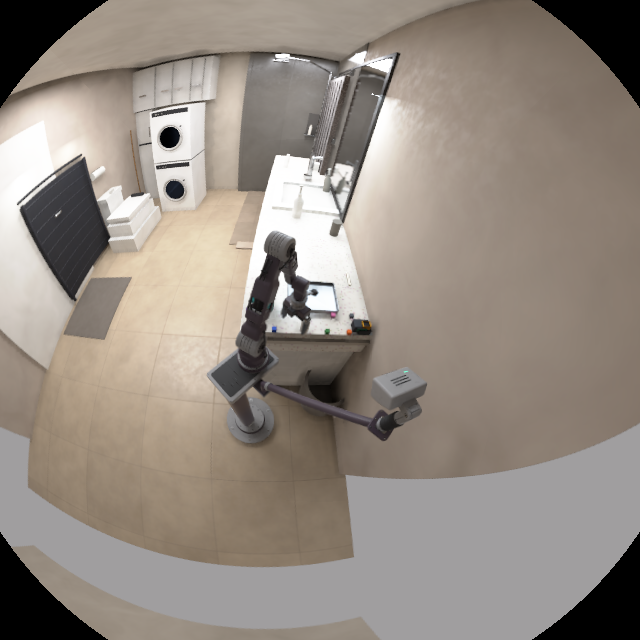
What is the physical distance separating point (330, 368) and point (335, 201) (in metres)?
1.43

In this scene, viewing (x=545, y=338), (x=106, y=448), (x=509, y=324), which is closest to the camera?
(x=545, y=338)

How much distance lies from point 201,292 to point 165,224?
164.5cm

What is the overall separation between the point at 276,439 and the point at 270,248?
146.8cm

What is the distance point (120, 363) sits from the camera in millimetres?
1529

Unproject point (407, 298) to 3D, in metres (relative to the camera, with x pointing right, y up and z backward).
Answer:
(0.340, 0.084, -0.854)

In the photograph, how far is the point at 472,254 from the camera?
1.710 feet

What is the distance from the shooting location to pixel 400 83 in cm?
70.8

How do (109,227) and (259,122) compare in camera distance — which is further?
(259,122)

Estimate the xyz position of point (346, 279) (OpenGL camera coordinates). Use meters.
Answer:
(0.157, 0.240, -1.352)

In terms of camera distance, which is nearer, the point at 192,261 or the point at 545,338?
the point at 545,338

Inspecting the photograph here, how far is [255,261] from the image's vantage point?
1.29 metres

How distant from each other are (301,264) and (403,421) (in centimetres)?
111.7

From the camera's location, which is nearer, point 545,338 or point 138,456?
point 545,338

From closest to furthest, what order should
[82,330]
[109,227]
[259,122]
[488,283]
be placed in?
[488,283] → [82,330] → [109,227] → [259,122]

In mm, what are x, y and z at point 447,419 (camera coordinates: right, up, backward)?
(383, -299, -578)

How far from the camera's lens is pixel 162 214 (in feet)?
9.27

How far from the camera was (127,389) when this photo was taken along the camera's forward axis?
4.699 feet

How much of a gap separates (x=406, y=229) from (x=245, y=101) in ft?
11.49

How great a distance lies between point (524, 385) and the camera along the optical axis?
0.35 m

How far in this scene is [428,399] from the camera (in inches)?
26.87

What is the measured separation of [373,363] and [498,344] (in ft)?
2.37

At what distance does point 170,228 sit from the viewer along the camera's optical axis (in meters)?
2.66
